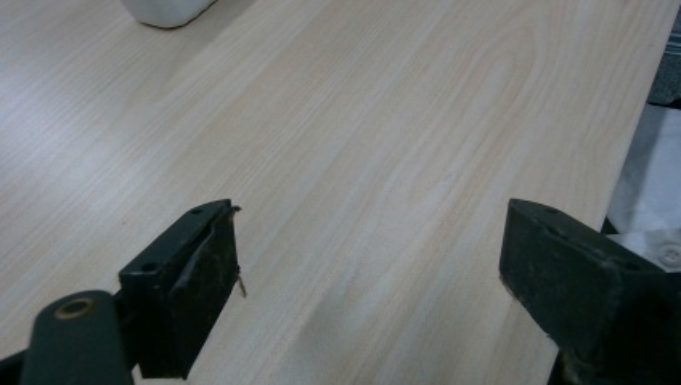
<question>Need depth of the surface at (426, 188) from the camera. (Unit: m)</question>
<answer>0.151 m</answer>
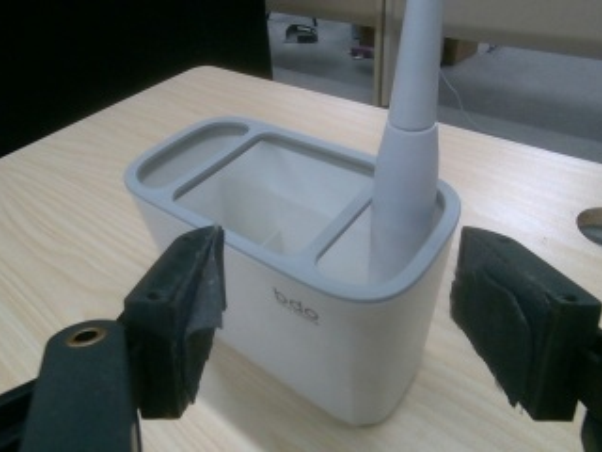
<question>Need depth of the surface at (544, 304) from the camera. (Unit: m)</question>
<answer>0.068 m</answer>
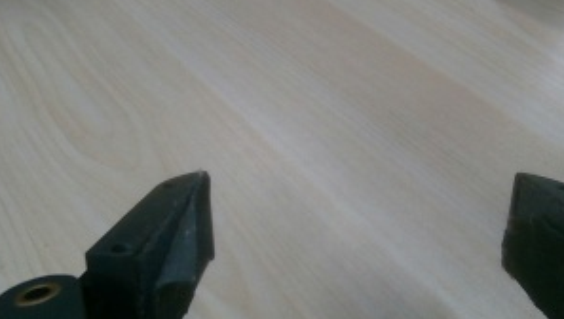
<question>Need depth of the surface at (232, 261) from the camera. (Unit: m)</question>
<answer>0.150 m</answer>
